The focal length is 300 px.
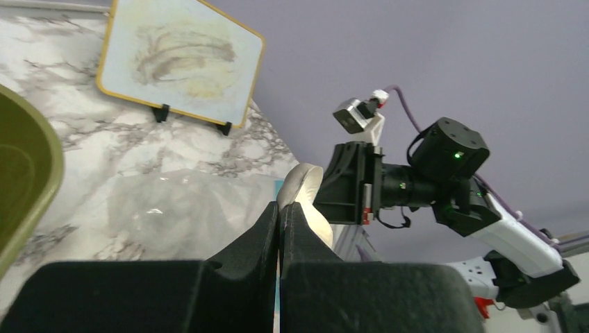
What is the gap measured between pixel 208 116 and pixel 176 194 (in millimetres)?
188

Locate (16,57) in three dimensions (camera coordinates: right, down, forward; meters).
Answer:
(-0.402, -0.161, 0.427)

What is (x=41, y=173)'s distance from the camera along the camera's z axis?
254 millimetres

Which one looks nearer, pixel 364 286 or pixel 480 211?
pixel 364 286

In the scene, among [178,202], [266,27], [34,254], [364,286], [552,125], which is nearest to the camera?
[364,286]

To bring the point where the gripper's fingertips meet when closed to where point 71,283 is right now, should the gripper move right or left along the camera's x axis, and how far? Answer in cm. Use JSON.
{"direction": "left", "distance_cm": 1.7}

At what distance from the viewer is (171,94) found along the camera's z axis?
21.88 inches

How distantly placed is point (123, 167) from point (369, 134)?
375 mm

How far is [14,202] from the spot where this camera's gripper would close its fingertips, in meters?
0.29

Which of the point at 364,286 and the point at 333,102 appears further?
the point at 333,102

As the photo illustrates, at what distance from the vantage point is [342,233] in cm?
85.5

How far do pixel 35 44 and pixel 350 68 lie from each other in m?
0.62

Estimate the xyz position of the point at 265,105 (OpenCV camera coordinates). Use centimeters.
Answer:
(-9.4, -19.2, 89.4)

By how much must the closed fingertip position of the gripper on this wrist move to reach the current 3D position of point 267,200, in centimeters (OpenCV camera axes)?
(-6.1, 5.1, 53.4)

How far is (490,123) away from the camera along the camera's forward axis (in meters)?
0.70

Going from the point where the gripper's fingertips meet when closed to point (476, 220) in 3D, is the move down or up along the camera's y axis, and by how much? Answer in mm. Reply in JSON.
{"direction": "down", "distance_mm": 49}

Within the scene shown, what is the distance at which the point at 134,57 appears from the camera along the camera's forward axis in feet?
1.62

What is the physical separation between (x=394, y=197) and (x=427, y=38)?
1.588ft

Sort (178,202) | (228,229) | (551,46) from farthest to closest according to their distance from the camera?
1. (551,46)
2. (228,229)
3. (178,202)

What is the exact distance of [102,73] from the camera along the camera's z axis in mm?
469

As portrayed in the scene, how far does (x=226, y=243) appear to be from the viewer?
0.54 meters

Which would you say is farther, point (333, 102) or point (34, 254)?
point (333, 102)

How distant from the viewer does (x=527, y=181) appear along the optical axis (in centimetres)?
72.3

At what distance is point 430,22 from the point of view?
0.67 metres

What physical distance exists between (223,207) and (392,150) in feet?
1.57

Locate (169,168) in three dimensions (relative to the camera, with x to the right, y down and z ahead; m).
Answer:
(-0.225, -0.004, 0.530)

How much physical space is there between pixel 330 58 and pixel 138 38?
0.46 metres
